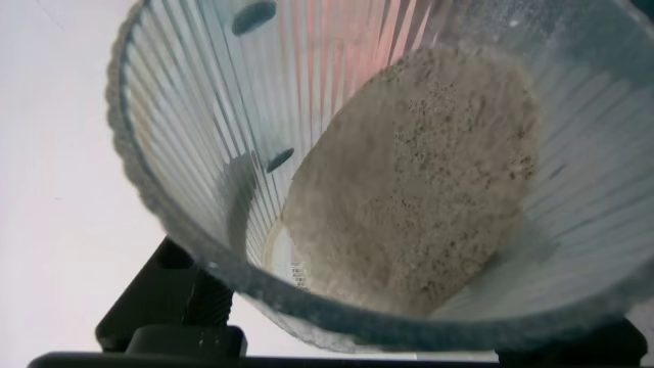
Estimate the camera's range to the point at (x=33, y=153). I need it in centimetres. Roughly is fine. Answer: about 30 centimetres
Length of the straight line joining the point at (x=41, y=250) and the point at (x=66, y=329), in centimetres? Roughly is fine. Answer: about 7 centimetres
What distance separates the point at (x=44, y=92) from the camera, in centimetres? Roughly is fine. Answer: about 29 centimetres
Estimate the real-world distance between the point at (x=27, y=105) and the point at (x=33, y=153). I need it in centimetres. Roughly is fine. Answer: about 4 centimetres
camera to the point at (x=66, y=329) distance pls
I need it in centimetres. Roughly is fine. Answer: about 29 centimetres
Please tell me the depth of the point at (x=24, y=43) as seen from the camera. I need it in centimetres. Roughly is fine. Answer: about 29 centimetres
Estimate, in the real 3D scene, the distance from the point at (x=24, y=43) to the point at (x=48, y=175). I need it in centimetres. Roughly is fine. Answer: about 12 centimetres
